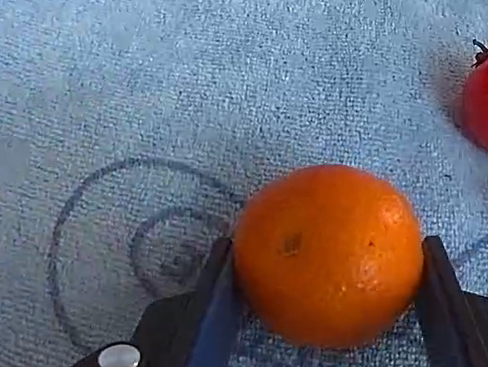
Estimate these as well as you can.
Does the large glossy orange fruit at (330, 242) surpass 0.06 metres in width? (yes/no) no
